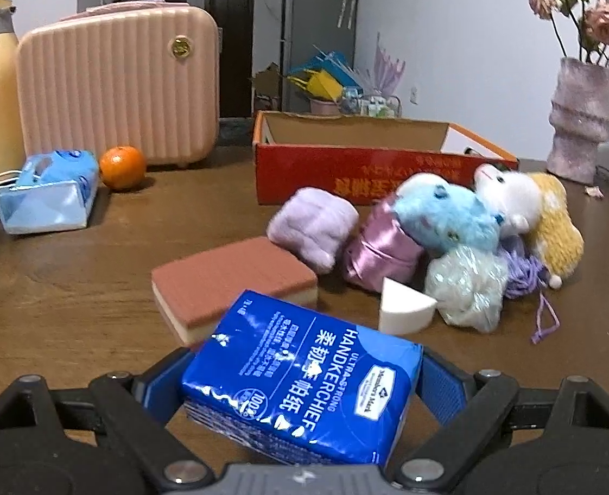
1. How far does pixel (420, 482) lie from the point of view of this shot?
2.2 inches
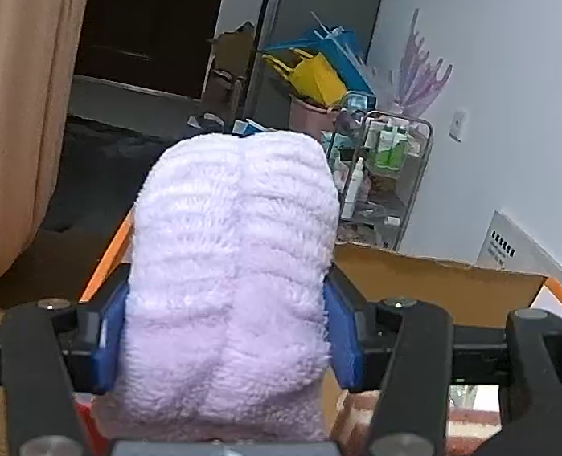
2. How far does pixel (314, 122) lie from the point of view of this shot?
98.9 inches
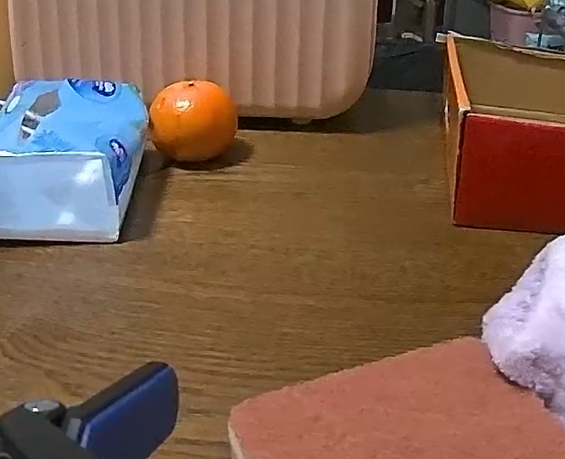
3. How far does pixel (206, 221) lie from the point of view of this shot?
14.6 inches
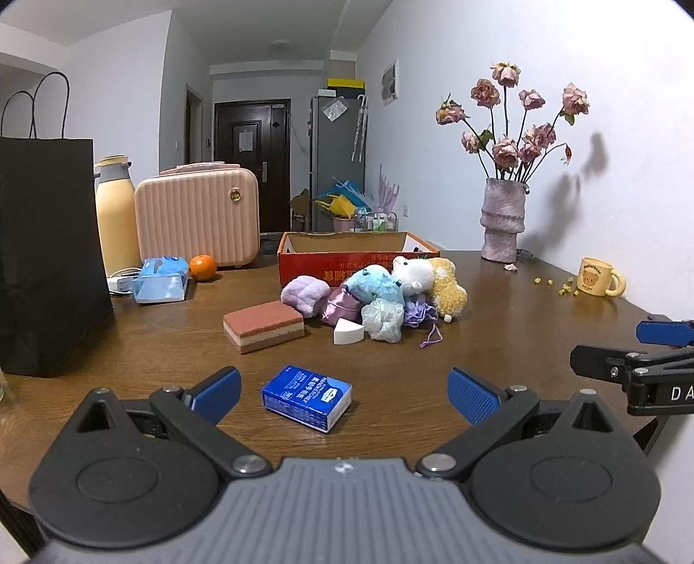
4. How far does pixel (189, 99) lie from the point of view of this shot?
123.3 inches
